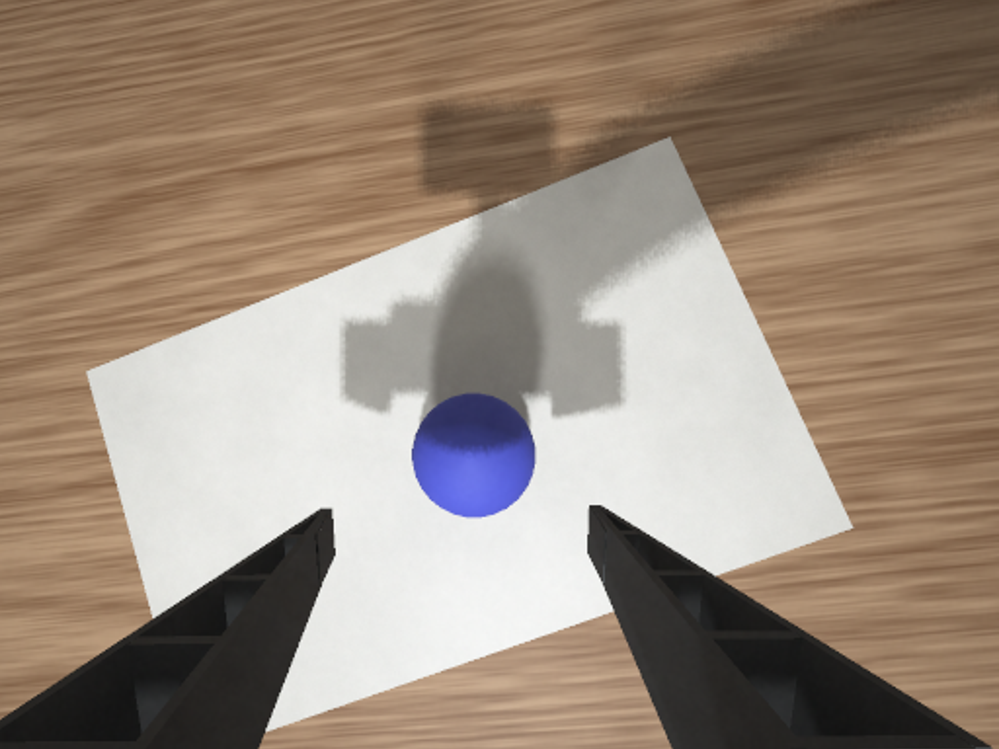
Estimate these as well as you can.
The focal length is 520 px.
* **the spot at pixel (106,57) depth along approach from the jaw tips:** 0.198 metres.
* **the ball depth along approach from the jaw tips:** 0.050 metres.
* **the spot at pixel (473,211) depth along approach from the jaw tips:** 0.145 metres.
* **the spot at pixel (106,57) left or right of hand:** Left.
